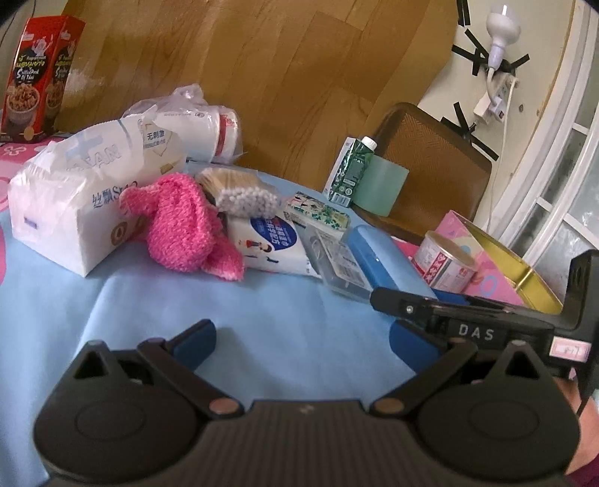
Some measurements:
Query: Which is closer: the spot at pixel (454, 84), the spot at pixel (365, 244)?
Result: the spot at pixel (365, 244)
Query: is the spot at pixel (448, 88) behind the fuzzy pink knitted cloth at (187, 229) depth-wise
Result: yes
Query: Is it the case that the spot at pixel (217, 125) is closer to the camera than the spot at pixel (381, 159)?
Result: yes
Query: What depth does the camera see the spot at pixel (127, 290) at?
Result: 138 millimetres
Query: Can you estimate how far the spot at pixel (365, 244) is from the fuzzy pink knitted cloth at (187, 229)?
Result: 170 millimetres
